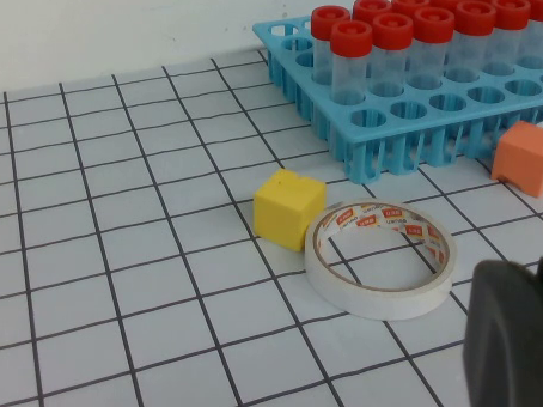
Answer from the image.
The physical width of the tape roll comes out to 3.5 inches.
The physical width of the red cap @ (434, 23) comes out to 1.1 inches.
For the orange block versus the tape roll, the deeper object is the orange block.
The direct distance between the tape roll @ (368, 302) and the red cap @ (434, 23) works out to 8.3 inches.
